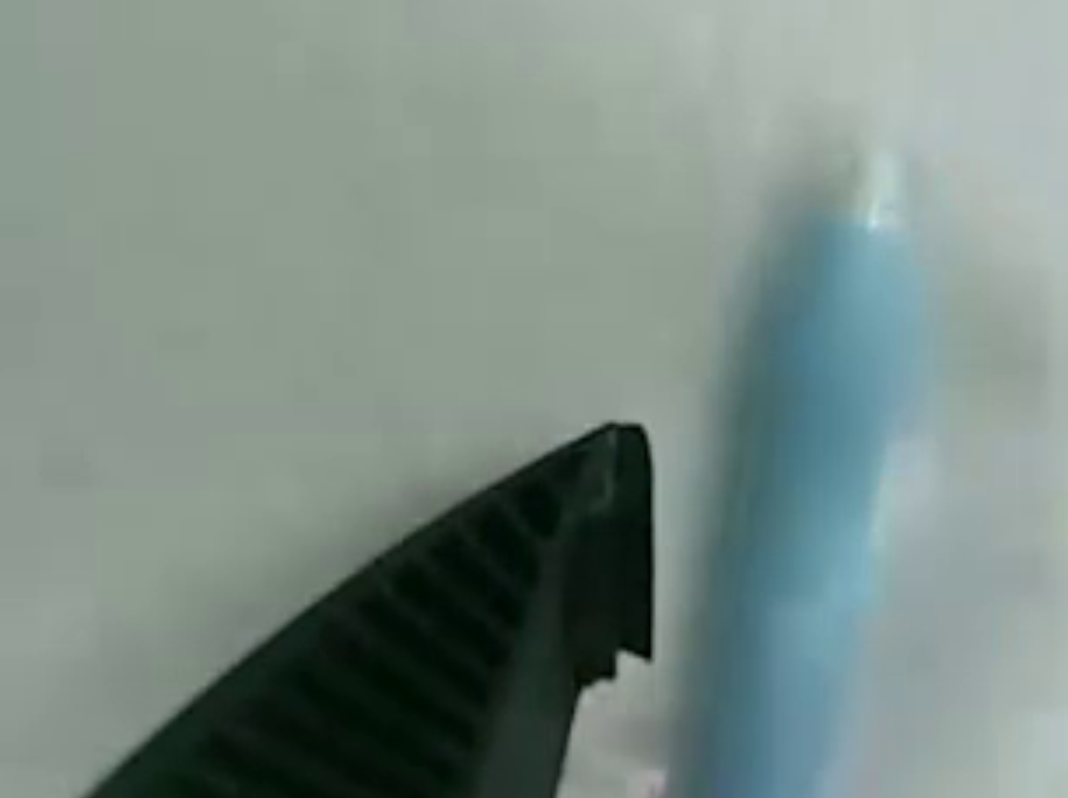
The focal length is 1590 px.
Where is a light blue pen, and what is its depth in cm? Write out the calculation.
Pixel: (800, 547)
Edges: (713, 622), (858, 647)
Apparent size = √((858 - 713)² + (647 - 622)²) = 147 px
True size ≈ 1.4 cm
Distance = focal length × true size / apparent size = 1590 × 1.4 / 147 = 15.1 cm
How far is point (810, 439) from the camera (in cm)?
15.0
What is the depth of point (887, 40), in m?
0.15
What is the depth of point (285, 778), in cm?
9.3
